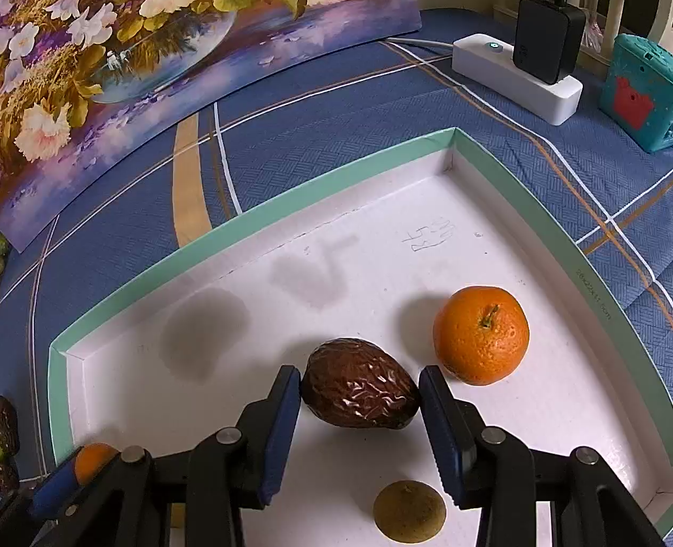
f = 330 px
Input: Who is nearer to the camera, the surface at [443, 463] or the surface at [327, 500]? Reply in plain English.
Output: It looks like the surface at [443, 463] is nearer.
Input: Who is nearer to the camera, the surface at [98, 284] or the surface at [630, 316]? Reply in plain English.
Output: It looks like the surface at [630, 316] is nearer.
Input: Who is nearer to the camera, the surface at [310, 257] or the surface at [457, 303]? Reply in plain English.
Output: It looks like the surface at [457, 303] is nearer.
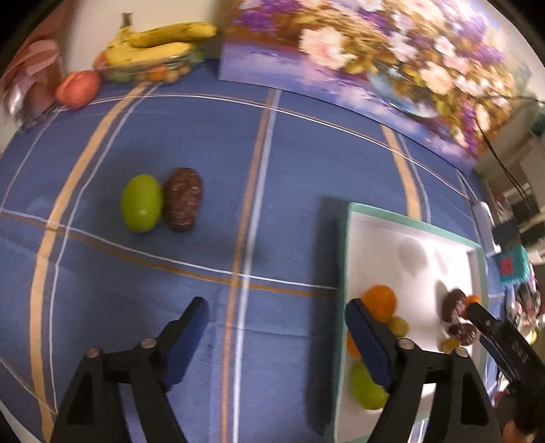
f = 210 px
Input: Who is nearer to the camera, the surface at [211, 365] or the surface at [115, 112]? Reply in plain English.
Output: It looks like the surface at [211, 365] is nearer.
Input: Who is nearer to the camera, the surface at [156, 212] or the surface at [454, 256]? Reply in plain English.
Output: It looks like the surface at [156, 212] is nearer.
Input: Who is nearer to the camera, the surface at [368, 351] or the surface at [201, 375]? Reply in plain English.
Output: It looks like the surface at [368, 351] is nearer.
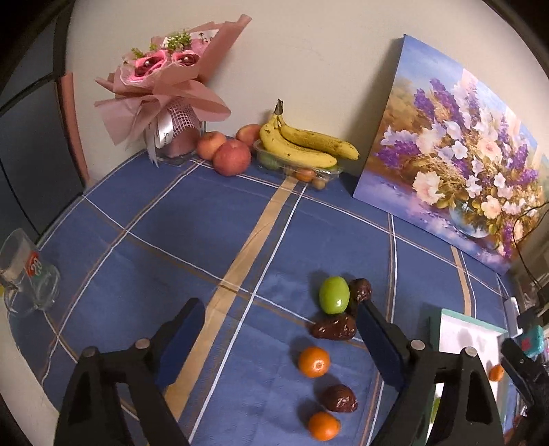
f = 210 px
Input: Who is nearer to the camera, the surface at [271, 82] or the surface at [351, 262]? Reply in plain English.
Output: It looks like the surface at [351, 262] is nearer.
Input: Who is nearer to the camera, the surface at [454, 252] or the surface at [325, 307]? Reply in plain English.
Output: It looks like the surface at [325, 307] is nearer.
